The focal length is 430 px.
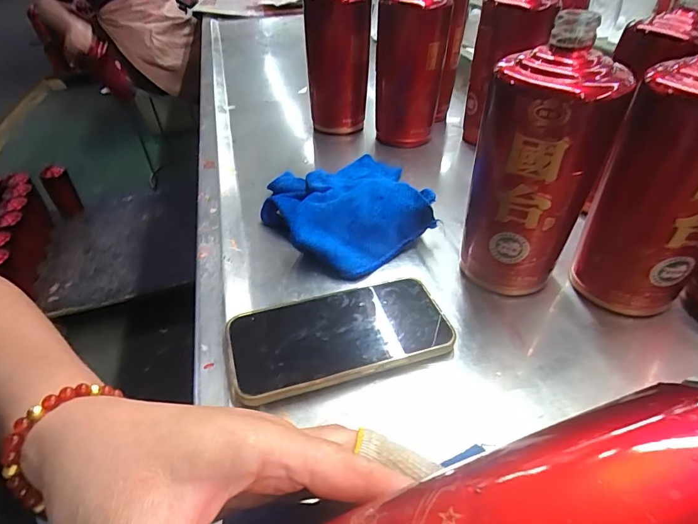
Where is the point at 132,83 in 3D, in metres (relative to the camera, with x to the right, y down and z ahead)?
(-0.702, -0.577, 1.387)

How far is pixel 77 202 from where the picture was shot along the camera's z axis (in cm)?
144.2

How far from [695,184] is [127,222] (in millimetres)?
1510

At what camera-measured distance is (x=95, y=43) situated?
3.652 feet

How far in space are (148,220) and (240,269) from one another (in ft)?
4.028

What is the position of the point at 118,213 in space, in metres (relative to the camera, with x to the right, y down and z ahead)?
(-0.781, -0.162, 1.450)

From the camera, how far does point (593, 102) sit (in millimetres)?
250

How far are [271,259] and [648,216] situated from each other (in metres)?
0.295

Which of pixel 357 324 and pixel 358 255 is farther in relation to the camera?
pixel 358 255

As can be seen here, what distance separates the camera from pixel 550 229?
307 millimetres

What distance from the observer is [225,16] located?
106.0 cm

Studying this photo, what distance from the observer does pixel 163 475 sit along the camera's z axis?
0.481 ft

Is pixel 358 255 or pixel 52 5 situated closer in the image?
pixel 358 255

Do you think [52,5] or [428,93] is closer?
[428,93]

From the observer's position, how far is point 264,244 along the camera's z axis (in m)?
0.422

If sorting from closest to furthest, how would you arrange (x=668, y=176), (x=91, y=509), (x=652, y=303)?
(x=91, y=509), (x=668, y=176), (x=652, y=303)

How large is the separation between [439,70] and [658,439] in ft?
1.587

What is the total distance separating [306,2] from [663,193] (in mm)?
448

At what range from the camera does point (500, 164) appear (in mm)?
304

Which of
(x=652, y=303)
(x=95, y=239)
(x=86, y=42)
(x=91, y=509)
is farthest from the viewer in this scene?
(x=95, y=239)

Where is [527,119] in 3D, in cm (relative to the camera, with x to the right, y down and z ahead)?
(10.9, -8.7, 26.5)

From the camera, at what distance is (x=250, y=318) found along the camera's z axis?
12.94 inches

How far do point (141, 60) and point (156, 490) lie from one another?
56.84 inches
